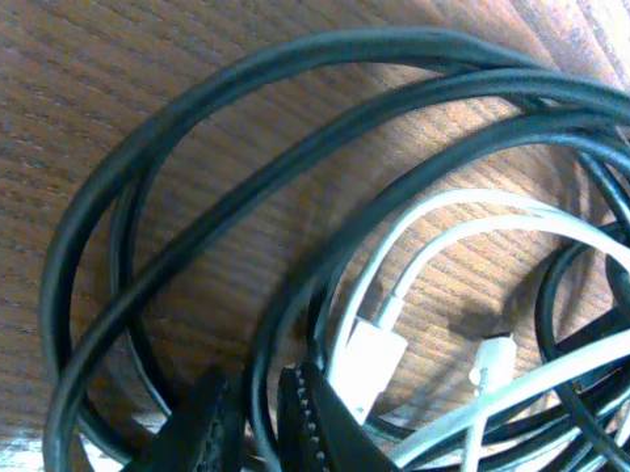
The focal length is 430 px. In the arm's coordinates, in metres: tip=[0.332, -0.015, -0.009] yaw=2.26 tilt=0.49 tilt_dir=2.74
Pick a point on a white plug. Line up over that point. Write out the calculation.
White plug: pixel (376, 348)
Spot straight below the gripper: (252, 382)
Offset right in the image ≈ 0.034 m
Offset up in the image ≈ 0.002 m
Image right, in the arm's axes = (cos(yaw), sin(yaw)) = (cos(2.26), sin(2.26)) = (-0.636, 0.772)
Image up, in the arm's axes = (-sin(yaw), cos(yaw)) = (-0.772, -0.636)
Move = offset right × image right + offset up × image up = 0.034 × (-0.636, 0.772) + 0.002 × (-0.772, -0.636) = (-0.023, 0.025) m
Target = tip + move = (0.332, -0.015) + (-0.023, 0.025) = (0.309, 0.010) m
Length of the move = √((-0.023)² + 0.025²) = 0.034 m
Lined up already (within 0.02 m)? 0.034 ≥ 0.02, so no
